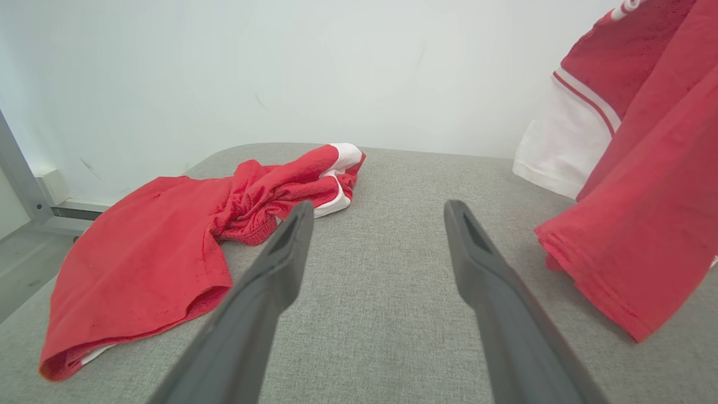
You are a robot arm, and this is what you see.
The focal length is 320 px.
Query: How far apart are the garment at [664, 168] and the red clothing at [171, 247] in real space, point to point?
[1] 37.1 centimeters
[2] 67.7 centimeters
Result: 1
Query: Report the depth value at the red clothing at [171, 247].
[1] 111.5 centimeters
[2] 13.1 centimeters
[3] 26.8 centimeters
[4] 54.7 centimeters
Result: 3
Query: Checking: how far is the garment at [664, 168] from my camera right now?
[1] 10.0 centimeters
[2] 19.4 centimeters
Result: 2
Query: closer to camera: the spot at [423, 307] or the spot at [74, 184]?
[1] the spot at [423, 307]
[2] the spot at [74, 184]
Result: 1
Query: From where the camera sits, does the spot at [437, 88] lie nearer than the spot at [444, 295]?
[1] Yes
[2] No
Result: 2
